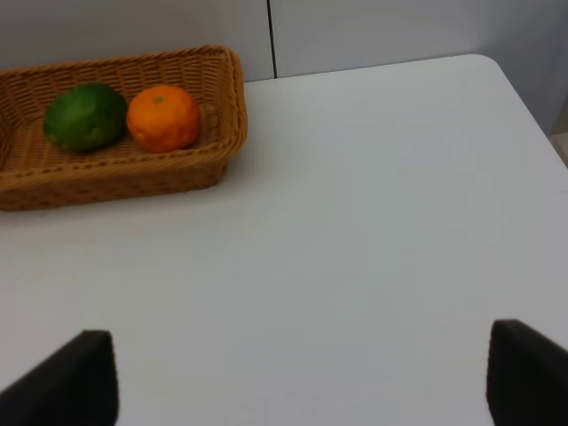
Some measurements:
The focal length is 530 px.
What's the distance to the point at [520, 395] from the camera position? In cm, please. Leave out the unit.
10.6
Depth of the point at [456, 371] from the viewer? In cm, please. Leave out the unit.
39.1
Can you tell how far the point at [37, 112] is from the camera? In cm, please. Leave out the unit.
64.5
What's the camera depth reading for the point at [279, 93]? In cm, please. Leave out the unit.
66.9
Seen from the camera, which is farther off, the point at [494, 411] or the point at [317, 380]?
point at [317, 380]
